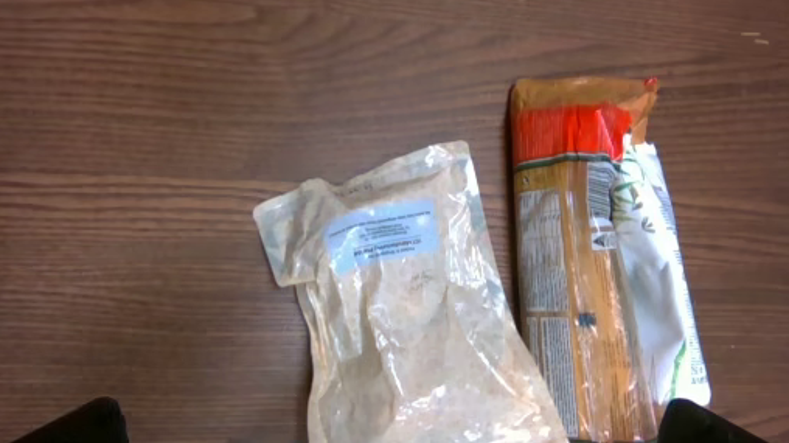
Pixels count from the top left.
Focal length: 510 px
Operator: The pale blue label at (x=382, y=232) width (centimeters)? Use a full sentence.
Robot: The pale blue label at (x=382, y=232) has a width of 3.1 cm.
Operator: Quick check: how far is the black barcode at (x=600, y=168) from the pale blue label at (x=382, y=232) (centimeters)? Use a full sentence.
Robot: The black barcode at (x=600, y=168) and the pale blue label at (x=382, y=232) sit about 14.1 cm from each other.
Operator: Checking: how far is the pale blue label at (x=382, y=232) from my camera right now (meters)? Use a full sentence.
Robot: The estimated depth of the pale blue label at (x=382, y=232) from the camera is 0.309 m.
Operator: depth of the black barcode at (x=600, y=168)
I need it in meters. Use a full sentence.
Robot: In camera coordinates, the black barcode at (x=600, y=168) has a depth of 0.312 m.
